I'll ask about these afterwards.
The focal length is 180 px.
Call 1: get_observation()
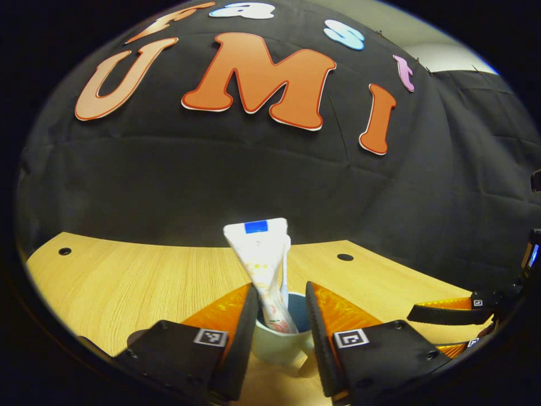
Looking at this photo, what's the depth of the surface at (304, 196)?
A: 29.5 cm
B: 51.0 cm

B

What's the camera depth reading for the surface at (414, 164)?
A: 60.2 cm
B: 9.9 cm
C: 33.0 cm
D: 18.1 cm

A

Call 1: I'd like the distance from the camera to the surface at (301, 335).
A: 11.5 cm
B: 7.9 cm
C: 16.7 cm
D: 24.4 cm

A

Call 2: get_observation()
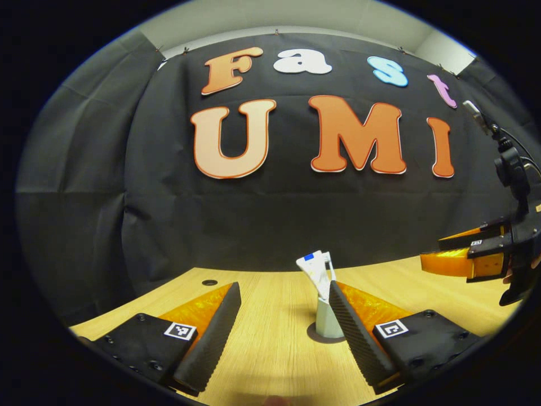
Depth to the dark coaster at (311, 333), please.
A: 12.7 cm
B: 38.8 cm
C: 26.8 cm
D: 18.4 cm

C

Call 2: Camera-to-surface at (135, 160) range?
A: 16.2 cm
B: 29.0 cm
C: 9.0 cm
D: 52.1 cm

D

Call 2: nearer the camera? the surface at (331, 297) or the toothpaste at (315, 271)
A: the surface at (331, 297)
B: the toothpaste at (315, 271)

A

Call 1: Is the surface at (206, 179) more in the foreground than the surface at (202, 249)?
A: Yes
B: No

A

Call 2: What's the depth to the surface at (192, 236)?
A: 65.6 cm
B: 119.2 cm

A

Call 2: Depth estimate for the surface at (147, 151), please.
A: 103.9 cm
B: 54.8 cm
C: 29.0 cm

B

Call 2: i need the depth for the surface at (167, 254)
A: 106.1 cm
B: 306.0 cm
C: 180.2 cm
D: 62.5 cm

D

